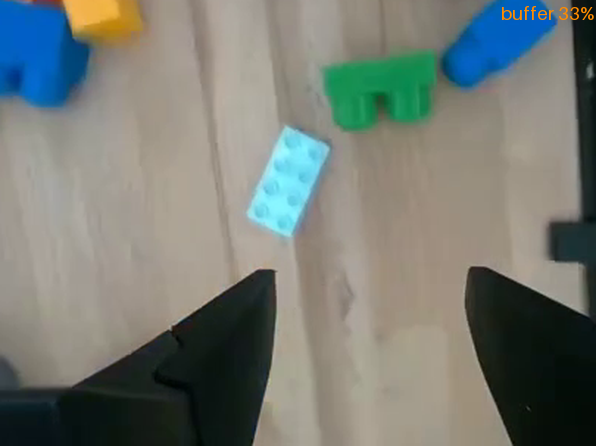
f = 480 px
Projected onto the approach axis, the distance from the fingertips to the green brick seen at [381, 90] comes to 7.2 inches.
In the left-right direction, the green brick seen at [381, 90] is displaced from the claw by 0.9 inches right.
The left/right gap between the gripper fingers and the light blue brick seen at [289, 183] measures 1.3 inches left.
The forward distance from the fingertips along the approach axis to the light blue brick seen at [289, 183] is 7.5 inches.
